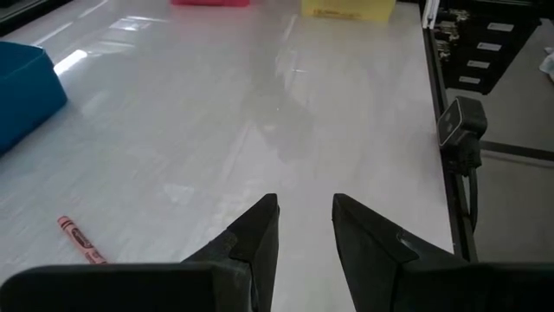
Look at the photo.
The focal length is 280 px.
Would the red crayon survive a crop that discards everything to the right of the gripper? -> yes
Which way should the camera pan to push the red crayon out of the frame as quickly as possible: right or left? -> right
